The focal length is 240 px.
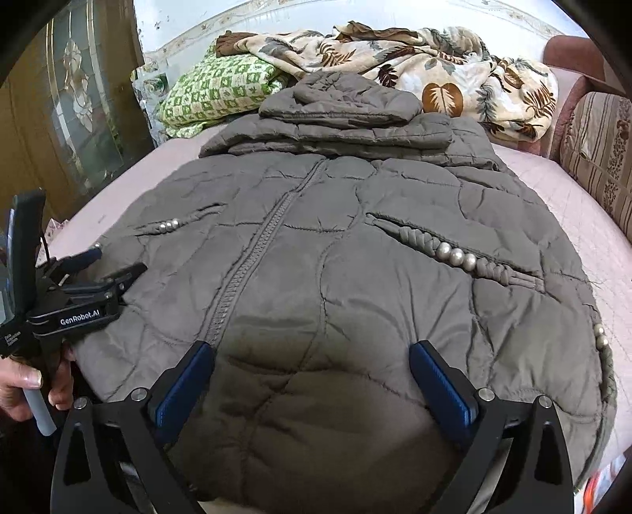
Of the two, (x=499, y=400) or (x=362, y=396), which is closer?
(x=499, y=400)

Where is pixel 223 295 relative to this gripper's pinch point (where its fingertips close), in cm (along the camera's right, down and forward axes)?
(-5.1, -2.3, 0.1)

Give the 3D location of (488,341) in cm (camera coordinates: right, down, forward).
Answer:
(8.9, 3.5, 9.5)

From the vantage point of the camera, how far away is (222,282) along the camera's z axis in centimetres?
13.7

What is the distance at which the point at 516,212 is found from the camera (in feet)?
0.485

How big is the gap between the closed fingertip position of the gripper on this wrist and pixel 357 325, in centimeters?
3.1

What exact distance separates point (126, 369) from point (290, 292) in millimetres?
114

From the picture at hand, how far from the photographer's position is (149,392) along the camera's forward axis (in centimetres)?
6.3

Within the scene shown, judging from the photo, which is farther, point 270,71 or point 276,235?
point 270,71

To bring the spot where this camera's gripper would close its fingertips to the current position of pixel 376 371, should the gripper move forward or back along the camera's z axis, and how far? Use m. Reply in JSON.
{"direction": "back", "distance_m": 0.035}

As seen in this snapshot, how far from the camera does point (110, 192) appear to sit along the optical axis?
19.36 inches

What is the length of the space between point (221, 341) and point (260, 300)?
0.098 feet

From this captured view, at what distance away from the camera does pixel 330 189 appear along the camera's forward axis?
0.672 feet

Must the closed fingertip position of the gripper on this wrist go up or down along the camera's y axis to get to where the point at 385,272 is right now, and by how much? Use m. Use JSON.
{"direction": "up", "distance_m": 0.036}

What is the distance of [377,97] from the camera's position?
1.021 feet

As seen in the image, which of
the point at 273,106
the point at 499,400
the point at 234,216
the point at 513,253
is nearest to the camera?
the point at 499,400

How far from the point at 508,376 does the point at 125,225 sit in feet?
1.193

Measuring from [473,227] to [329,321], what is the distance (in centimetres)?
12.6

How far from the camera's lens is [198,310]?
12.6cm

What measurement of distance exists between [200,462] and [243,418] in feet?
0.098

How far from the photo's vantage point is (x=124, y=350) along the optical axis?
0.375 ft

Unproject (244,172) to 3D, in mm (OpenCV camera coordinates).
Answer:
(-81, -118, 265)

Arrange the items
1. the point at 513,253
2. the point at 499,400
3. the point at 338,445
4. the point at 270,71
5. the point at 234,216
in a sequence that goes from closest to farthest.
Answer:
the point at 499,400 < the point at 338,445 < the point at 513,253 < the point at 234,216 < the point at 270,71

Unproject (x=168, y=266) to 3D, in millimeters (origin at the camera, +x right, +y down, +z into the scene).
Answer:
(-105, -4, 155)

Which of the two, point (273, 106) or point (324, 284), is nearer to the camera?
point (324, 284)

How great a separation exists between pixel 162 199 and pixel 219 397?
10.30 inches

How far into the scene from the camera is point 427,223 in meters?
0.151
